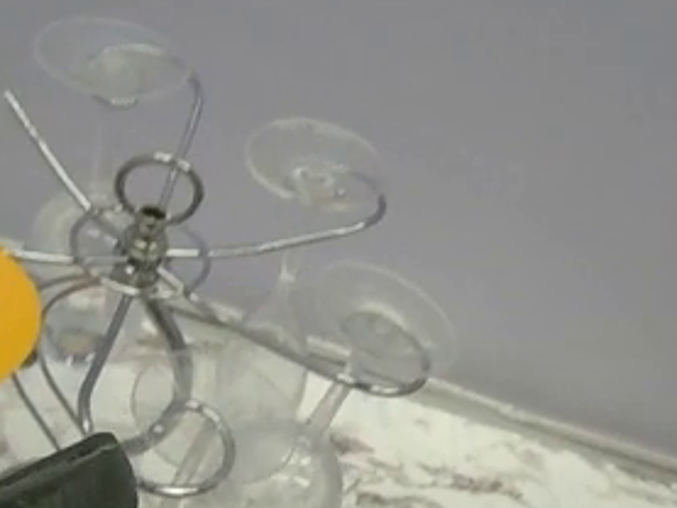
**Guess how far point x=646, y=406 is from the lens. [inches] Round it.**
approx. 36 inches

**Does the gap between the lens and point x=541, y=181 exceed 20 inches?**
yes

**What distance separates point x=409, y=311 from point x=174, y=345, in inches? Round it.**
approx. 4 inches

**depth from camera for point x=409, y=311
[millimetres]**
approx. 415 millimetres

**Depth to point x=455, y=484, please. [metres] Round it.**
approx. 0.81 metres

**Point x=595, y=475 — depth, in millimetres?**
approx. 880 millimetres

